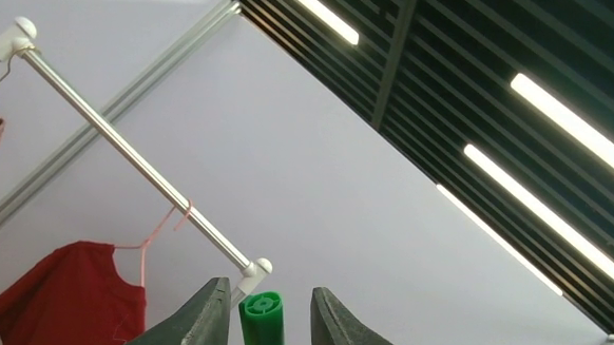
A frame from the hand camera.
[request] Is the marker cap at (263, 339) inside 0.91 cm of the manipulator's finger tips? (Y/N)
[reply] N
